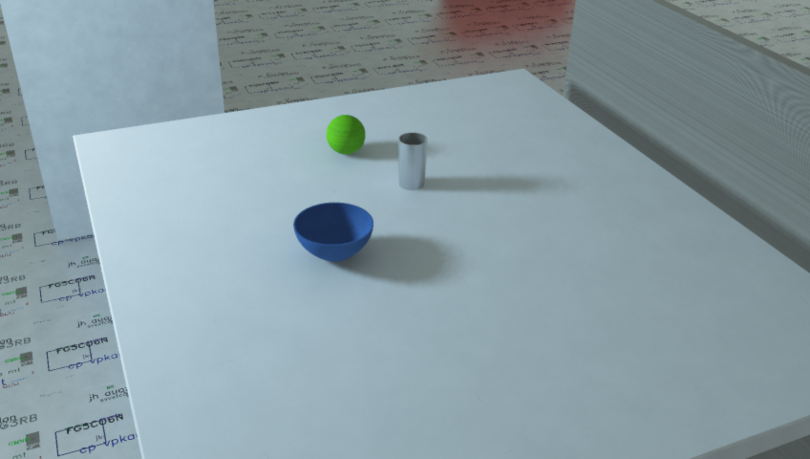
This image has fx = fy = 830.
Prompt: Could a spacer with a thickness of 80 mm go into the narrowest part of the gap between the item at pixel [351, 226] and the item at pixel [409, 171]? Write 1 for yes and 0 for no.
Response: 1

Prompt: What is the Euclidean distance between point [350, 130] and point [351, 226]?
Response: Roughly 209 mm.

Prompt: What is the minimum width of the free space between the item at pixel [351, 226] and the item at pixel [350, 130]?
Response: Roughly 184 mm.

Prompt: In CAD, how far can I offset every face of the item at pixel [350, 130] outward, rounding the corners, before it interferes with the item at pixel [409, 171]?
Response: Roughly 83 mm.

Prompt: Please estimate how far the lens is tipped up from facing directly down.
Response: Roughly 57°.

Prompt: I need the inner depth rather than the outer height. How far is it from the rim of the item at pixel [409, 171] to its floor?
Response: Roughly 61 mm.

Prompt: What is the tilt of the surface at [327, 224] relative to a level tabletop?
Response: Roughly 53°.

